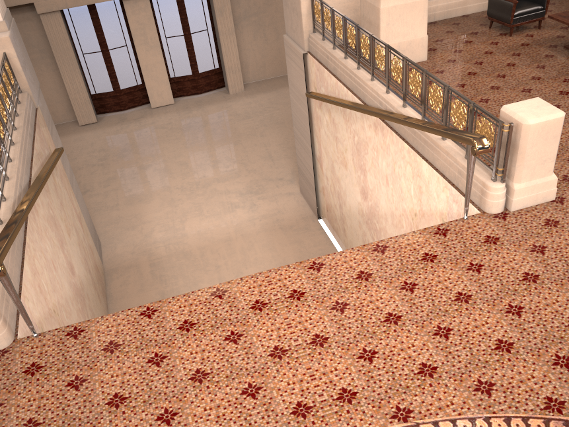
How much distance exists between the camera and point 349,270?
4678 millimetres

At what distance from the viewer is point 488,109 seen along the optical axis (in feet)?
22.5

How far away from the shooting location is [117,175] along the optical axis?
1312 centimetres

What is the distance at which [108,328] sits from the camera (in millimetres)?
4419

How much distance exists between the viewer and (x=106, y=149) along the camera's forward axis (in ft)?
47.0

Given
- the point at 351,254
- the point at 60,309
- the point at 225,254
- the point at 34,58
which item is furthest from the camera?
the point at 34,58

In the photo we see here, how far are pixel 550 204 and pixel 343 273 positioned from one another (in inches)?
78.9

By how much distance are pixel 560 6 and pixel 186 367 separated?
875cm

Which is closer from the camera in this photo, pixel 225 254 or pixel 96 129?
pixel 225 254

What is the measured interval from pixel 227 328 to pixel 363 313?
102cm

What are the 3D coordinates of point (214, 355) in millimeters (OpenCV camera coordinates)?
(-498, 1005, 4042)

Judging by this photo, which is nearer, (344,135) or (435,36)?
(344,135)

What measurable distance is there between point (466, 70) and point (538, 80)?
3.08 feet

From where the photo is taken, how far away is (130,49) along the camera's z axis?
15.5 metres

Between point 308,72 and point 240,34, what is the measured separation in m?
7.47

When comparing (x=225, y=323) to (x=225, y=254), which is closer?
(x=225, y=323)

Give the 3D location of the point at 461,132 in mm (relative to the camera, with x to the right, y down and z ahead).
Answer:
(1456, -656, 4894)

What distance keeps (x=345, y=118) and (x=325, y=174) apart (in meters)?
1.77

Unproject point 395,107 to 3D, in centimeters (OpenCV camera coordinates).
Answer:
(122, -115, 659)

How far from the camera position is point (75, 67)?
1489cm

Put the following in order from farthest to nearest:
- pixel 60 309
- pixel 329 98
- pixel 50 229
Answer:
pixel 329 98, pixel 50 229, pixel 60 309

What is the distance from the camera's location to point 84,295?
7.65 m

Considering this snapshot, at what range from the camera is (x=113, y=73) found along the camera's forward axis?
614 inches
